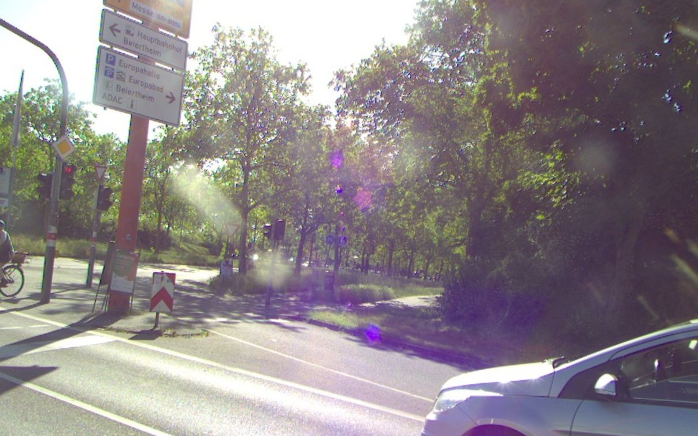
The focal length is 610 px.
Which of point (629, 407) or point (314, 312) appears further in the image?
point (314, 312)

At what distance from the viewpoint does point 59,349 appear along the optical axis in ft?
27.3

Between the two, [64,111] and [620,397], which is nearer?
[620,397]

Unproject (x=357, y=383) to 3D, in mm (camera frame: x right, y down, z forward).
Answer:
(125, 2341, 8833)

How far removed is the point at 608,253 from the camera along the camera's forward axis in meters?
16.1

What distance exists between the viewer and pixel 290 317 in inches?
727

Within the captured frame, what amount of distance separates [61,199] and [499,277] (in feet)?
36.4

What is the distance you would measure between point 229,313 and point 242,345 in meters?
6.42

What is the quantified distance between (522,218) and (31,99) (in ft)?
116

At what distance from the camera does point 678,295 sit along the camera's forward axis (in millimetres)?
14504

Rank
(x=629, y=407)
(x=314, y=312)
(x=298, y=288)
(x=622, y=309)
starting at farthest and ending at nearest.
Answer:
(x=298, y=288) > (x=314, y=312) > (x=622, y=309) > (x=629, y=407)

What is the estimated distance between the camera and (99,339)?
974 centimetres

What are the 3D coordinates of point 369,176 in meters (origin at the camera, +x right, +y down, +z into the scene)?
(0.97, -1.89, 29.58)

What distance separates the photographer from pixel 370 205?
31095 millimetres

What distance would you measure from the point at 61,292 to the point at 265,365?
32.5 ft

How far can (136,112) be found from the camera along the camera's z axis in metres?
13.2

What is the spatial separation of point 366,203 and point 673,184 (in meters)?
21.5

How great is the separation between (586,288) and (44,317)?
1246 centimetres

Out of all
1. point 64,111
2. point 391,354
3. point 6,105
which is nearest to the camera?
point 391,354

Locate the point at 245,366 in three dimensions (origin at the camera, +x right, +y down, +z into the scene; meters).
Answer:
(-1.54, 2.14, 8.97)

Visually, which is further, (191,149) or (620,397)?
(191,149)

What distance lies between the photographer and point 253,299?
964 inches

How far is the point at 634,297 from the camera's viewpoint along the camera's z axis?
598 inches
